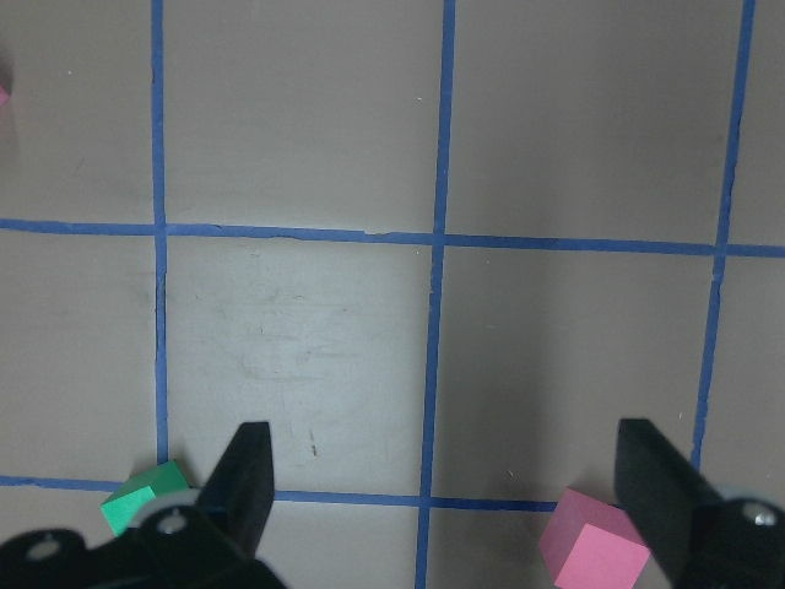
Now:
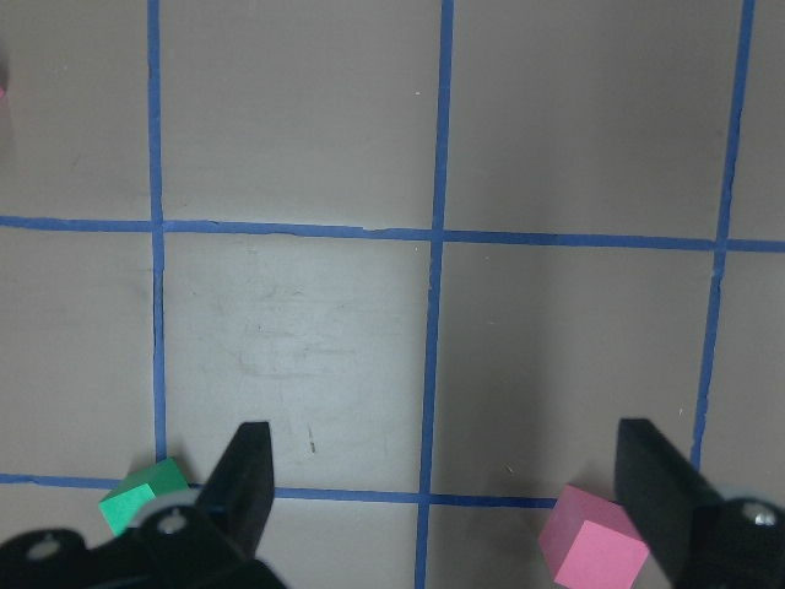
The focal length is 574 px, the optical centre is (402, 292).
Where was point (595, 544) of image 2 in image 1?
[595, 547]
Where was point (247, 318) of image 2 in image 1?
[249, 321]
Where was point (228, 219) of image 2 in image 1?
[231, 222]
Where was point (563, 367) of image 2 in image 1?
[563, 371]
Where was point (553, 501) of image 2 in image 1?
[554, 504]
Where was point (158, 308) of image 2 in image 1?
[161, 311]
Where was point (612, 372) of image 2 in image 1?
[612, 376]
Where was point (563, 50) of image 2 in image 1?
[564, 56]
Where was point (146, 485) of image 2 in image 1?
[148, 487]
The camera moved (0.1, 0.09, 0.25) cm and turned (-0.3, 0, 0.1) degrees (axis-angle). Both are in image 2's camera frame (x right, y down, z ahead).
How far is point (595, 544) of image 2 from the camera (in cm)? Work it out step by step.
Same point in image 1: (595, 547)
Lens distortion: small
Corrected for the turn = (595, 547) rotated by (0.3, 0, -0.1) degrees = (595, 543)
Parallax in y = 543 - 544 = -1 px, too small to triangulate
Estimated depth ≈ 46.1 cm
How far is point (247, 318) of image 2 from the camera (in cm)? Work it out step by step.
Same point in image 1: (249, 321)
Lens distortion: small
Corrected for the turn = (249, 321) rotated by (0.3, 0, -0.1) degrees = (249, 318)
Parallax in x = 249 - 247 = 2 px, too small to triangulate
Estimated depth ≈ 49.9 cm
